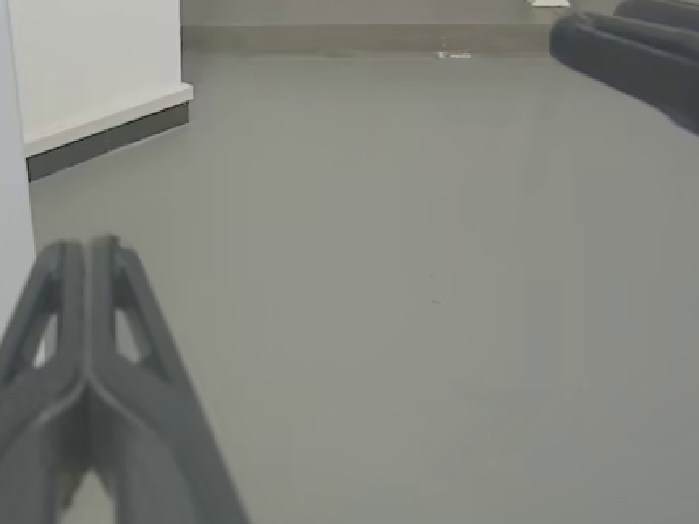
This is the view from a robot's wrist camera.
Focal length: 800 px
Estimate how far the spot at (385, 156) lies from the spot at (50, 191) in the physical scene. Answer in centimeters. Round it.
53cm
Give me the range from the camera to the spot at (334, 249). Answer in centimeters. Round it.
109cm
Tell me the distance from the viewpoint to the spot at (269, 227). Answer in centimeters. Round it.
111cm
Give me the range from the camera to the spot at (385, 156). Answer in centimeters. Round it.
132cm
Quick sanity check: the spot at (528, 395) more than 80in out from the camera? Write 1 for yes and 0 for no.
0
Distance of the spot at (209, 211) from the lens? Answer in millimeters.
1136mm
